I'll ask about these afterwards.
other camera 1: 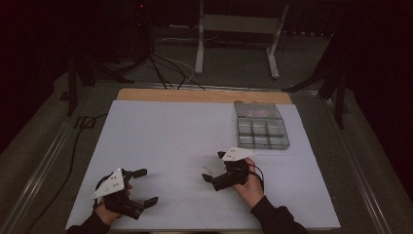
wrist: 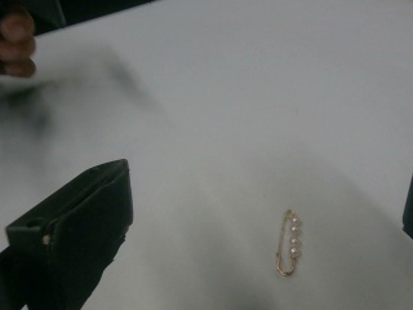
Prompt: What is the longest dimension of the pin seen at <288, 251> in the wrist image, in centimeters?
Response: 3.8 cm

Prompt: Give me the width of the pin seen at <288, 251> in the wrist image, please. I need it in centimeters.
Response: 1.3 cm

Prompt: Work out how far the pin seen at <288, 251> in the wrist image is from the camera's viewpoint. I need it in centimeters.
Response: 15.3 cm

